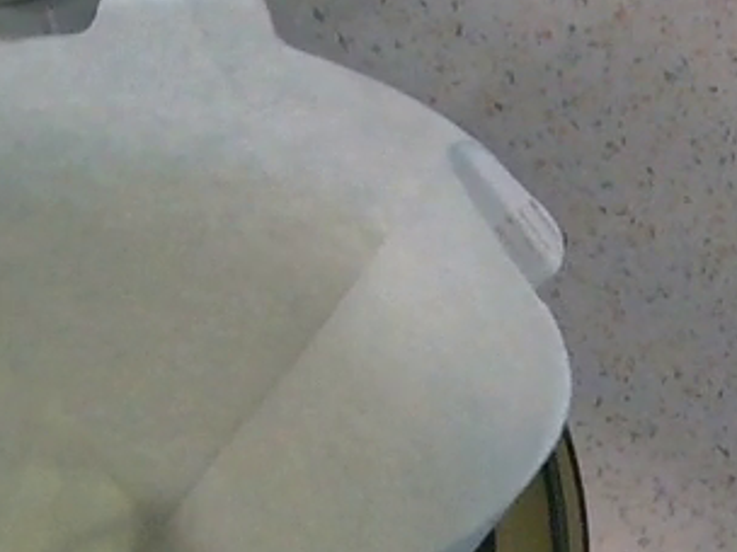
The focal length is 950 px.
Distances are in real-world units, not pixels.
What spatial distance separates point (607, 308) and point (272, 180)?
0.208m

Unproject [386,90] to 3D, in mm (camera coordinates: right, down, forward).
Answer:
(2, -20, 102)

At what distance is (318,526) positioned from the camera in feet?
0.352

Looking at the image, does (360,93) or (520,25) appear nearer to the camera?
(360,93)

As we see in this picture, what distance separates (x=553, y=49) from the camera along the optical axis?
0.310m

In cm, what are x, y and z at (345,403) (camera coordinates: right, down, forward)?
(-0.3, 1.5, 10.9)

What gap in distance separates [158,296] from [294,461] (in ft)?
0.085

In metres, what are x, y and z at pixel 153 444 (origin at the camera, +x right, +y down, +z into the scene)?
(-0.027, 0.021, 0.119)

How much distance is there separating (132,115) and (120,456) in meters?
0.044

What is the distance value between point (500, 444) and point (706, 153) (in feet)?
0.787

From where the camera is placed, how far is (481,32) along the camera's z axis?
0.309 m

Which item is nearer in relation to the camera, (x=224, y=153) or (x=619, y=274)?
(x=224, y=153)

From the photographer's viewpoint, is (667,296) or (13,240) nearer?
(13,240)

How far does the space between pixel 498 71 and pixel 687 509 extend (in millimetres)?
149

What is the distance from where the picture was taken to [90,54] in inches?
3.88

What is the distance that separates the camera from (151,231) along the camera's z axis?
111 mm

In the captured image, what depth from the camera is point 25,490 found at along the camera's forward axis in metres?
0.115

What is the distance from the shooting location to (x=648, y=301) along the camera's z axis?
298 mm

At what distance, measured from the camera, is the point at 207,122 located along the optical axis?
104 mm

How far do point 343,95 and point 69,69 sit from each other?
0.094 feet

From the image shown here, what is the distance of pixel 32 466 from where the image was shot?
0.380 feet
